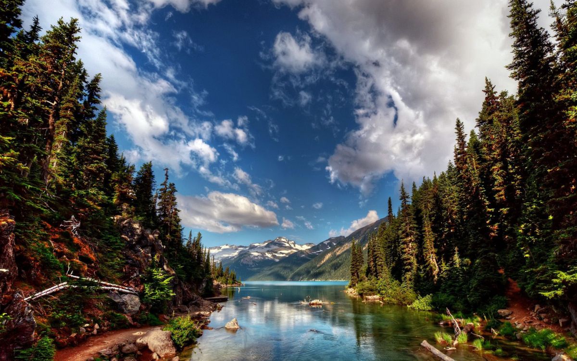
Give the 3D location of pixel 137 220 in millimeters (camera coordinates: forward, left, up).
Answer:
(38688, 24936, -6562)

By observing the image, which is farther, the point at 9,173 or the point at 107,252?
the point at 107,252

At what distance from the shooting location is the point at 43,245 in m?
18.7

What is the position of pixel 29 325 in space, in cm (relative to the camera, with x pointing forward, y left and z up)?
(1280, 1420, -791)

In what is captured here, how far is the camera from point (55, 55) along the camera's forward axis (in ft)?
78.3

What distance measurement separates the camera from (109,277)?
25.7m

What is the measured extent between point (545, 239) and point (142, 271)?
47.6 meters

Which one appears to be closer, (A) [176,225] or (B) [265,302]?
(A) [176,225]

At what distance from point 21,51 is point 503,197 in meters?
59.5

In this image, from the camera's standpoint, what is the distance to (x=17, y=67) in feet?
64.2

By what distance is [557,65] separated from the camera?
847 inches

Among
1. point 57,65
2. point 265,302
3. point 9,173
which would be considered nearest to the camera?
point 9,173

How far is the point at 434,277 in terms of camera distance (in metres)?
52.1

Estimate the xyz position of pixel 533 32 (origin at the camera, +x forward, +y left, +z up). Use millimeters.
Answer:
(23703, -24830, 15034)

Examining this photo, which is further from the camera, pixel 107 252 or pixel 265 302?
pixel 265 302

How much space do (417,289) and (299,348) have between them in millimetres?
43425

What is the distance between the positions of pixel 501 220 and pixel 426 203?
32926 millimetres

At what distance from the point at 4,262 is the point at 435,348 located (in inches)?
1286

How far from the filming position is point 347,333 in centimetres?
3272

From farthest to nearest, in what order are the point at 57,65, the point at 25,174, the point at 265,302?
the point at 265,302
the point at 57,65
the point at 25,174

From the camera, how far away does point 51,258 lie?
1855cm

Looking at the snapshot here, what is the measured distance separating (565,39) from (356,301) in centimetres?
7552

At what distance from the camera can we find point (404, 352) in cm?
2311
